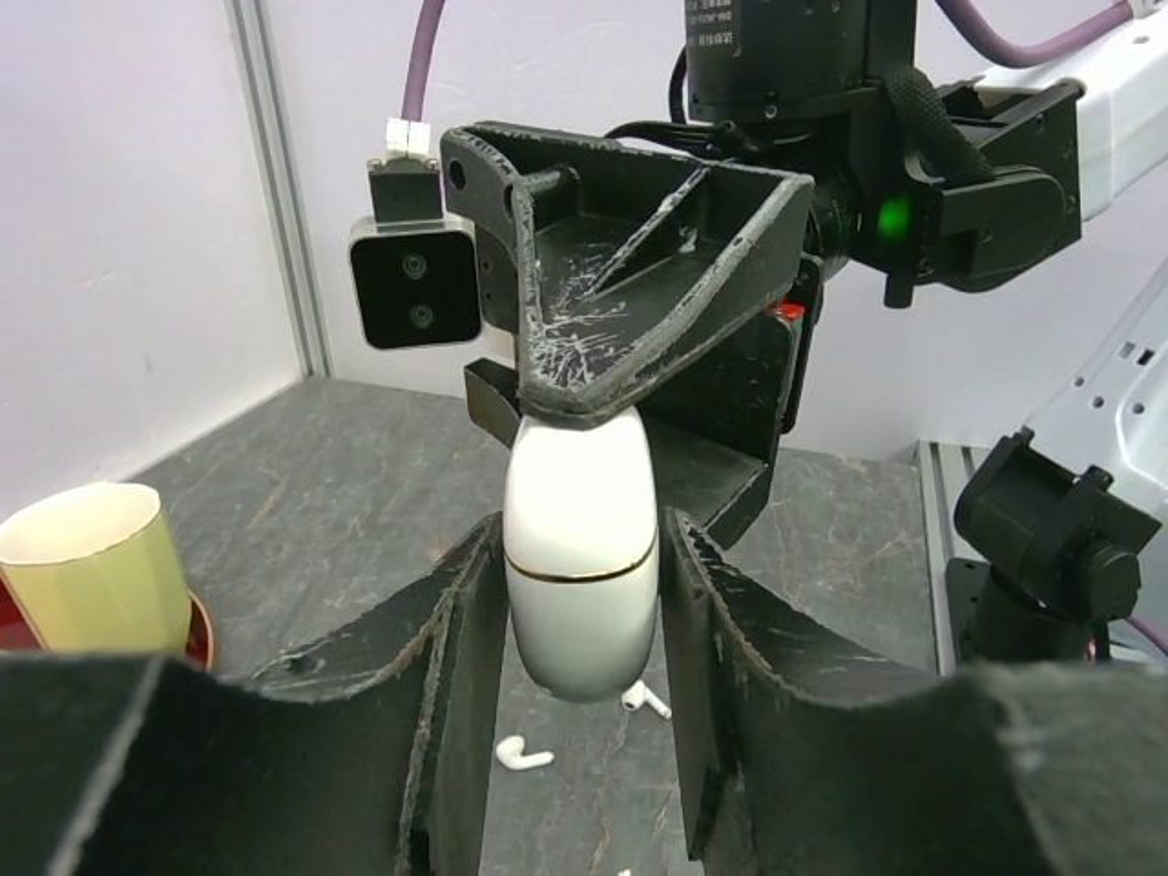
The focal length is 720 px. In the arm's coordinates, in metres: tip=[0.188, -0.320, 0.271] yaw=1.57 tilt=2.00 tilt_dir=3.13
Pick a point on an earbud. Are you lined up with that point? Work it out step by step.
Earbud: at (508, 752)
Spot straight below the gripper: (586, 530)
Error right in the image ≈ -0.054 m
Error up in the image ≈ 0.153 m (as if seen from straight overhead; perspective puts the point's pixel below the landing spot)
Image right, in the arm's axes = (cos(yaw), sin(yaw)) = (cos(1.57), sin(1.57)) = (0.001, 1.000)
Image up, in the arm's axes = (-sin(yaw), cos(yaw)) = (-1.000, 0.001)
Move = error right × image right + error up × image up = -0.054 × (0.001, 1.000) + 0.153 × (-1.000, 0.001) = (-0.153, -0.054) m
Goal = tip + move = (0.188, -0.320) + (-0.153, -0.054) = (0.035, -0.374) m
Length of the move = √((-0.153)² + (-0.054)²) = 0.162 m
Lined up (within 0.02 m)? 0.162 ≥ 0.02, so no
